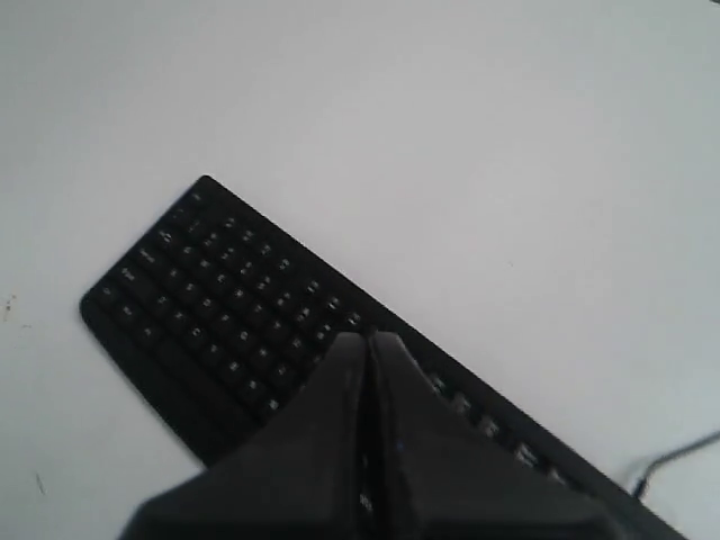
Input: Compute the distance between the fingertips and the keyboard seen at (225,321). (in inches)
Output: 11.1 in.
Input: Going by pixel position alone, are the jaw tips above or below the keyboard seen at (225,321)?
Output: Below.
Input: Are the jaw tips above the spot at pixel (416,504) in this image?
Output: Yes.
